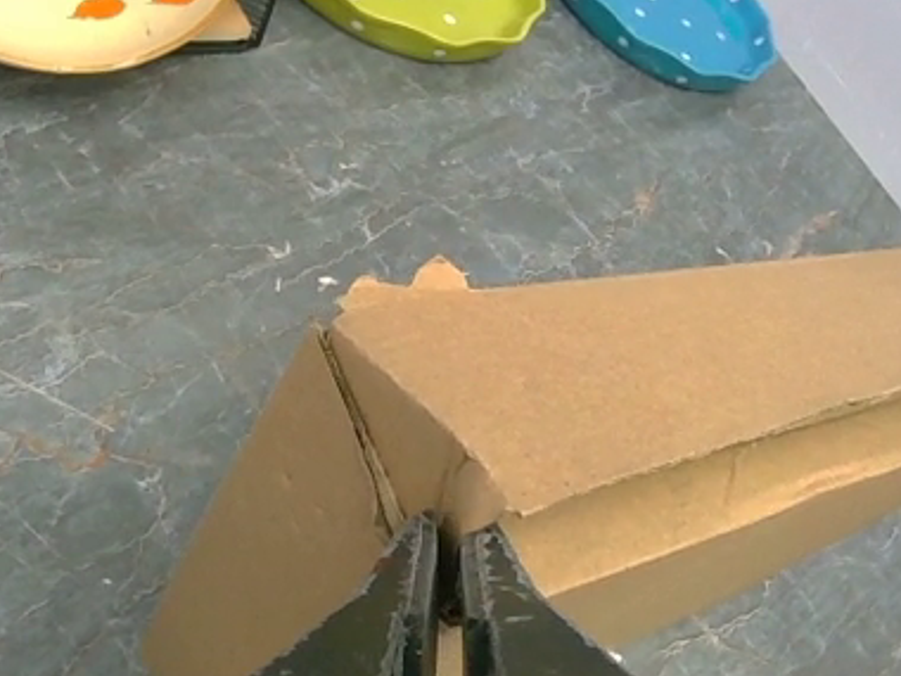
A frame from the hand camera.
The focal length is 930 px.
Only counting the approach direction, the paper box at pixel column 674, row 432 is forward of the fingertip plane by 2 centimeters.
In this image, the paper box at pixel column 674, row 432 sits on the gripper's right.
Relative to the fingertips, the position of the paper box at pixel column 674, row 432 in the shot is higher.
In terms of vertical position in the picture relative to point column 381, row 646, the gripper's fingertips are further up.
